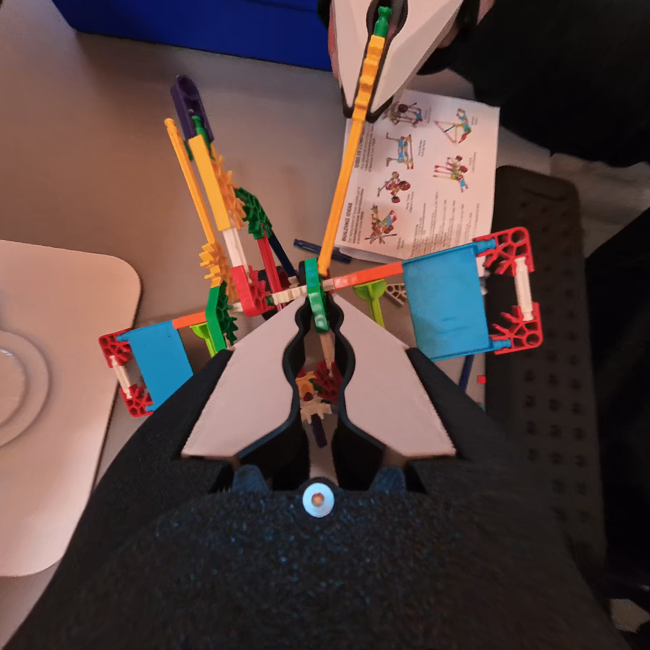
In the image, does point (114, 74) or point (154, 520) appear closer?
point (154, 520)

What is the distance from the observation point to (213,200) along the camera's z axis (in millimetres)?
125

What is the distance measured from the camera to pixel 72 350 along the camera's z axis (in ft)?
0.684

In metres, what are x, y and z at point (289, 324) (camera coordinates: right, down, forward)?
(-0.014, 0.000, 0.108)

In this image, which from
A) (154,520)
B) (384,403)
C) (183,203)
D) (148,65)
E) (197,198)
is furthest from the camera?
(148,65)

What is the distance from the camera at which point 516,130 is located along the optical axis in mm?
313

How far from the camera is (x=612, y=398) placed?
0.264 metres

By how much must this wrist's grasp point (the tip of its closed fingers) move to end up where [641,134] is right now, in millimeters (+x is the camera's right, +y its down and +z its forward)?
(316, -174, 120)

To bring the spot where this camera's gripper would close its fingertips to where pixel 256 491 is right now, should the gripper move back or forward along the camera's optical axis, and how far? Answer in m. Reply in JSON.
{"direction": "back", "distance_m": 0.097}

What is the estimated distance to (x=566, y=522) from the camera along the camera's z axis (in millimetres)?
217

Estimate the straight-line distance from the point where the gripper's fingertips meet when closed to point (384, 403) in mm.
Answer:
87

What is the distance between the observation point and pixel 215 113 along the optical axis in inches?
10.56

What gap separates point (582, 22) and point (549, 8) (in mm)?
33

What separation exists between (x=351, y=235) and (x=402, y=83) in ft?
0.404

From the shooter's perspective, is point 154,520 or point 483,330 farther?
point 483,330

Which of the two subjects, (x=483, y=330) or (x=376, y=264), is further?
(x=376, y=264)

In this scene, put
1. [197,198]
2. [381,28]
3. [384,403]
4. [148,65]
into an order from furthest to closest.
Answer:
[148,65], [197,198], [381,28], [384,403]

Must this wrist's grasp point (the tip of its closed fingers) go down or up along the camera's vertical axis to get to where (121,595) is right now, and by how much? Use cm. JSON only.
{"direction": "down", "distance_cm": 5.6}

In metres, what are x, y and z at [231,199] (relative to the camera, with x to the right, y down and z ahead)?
(-0.045, -0.061, 0.132)

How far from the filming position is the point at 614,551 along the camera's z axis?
0.968 feet

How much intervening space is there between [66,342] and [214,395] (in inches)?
8.37

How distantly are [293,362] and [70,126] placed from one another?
0.325 metres

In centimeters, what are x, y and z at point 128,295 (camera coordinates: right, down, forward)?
(-15.9, -2.4, 22.2)

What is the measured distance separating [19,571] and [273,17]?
1.553ft

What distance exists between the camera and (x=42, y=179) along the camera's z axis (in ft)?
0.761

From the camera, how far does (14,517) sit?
18.4cm

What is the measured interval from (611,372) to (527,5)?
0.330 m
